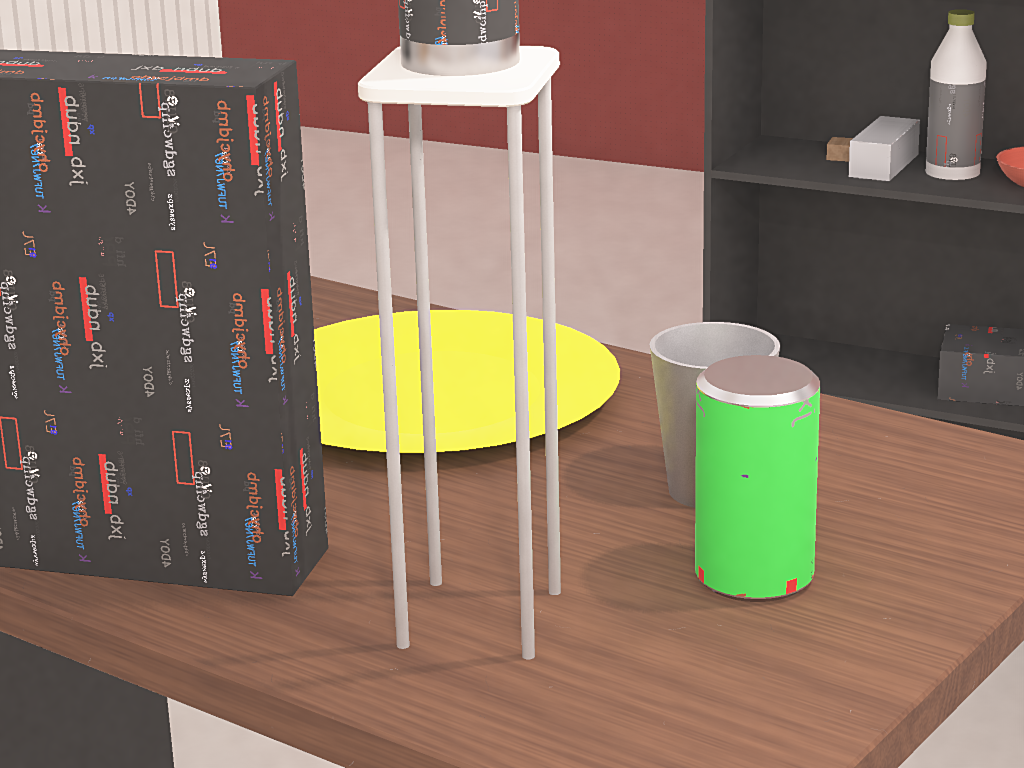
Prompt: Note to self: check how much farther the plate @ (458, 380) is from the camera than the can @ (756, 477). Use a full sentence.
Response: The depth of the plate @ (458, 380) exceeds that of the can @ (756, 477) by 13.0 inches.

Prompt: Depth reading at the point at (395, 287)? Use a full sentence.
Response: The distance between the lens and the point at (395, 287) is 151.1 inches.

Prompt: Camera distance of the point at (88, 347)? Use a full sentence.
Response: From the viewpoint of this photo, the point at (88, 347) is 45.0 inches away.

